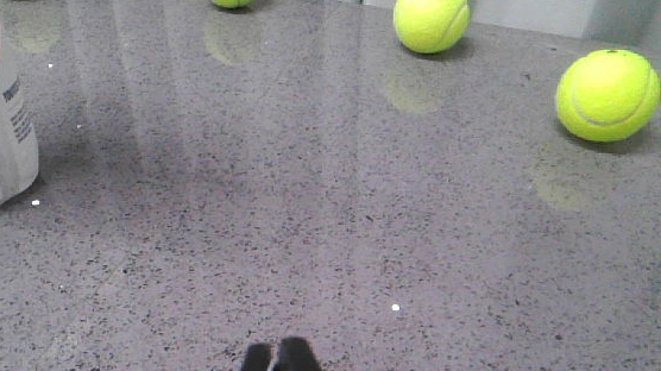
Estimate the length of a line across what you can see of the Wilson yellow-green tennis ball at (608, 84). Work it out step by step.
Real size: about 6.3 cm
Edge pixels: (608, 50), (608, 140)
Apparent size = 140 - 50 = 90 px
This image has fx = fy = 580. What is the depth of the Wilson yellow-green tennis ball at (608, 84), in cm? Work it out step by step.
Depth = focal length * real size / apparent size = 580 * 6.3 / 90 = 40.6 cm
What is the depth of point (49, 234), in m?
0.347
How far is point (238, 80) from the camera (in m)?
0.503
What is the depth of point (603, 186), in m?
0.400
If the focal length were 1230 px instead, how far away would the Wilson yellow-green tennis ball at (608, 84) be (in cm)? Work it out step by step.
Depth = focal length * real size / apparent size = 1230 * 6.3 / 90 = 86.1 cm
